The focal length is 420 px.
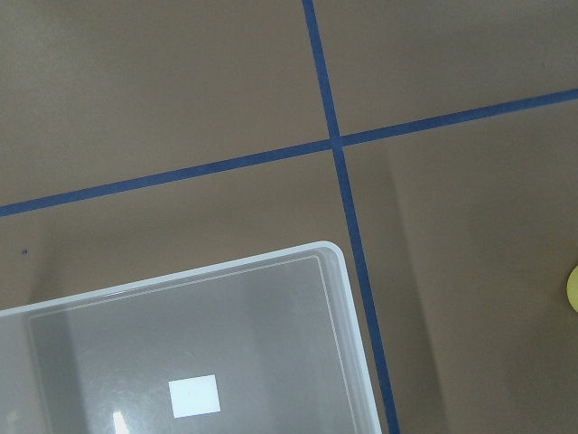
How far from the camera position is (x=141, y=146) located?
1.335ft

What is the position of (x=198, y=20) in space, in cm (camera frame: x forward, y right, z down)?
(40.8, -8.9, -19.3)

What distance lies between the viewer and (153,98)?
0.408 m

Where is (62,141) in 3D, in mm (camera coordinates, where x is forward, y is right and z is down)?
(410, -221, -76)

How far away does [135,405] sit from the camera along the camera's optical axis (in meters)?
0.400

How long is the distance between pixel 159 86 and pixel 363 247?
250 millimetres

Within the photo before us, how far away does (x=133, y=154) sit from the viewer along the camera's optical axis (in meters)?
0.407

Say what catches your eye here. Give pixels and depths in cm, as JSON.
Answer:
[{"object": "small white label", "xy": [193, 397], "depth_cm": 39.9}]

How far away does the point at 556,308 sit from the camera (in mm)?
390

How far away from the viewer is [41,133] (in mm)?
411

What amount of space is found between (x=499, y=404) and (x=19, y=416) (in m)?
0.458

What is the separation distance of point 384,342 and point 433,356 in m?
0.047

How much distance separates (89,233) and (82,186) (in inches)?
1.82

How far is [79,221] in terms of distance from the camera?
40.7cm

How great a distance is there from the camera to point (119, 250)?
405mm
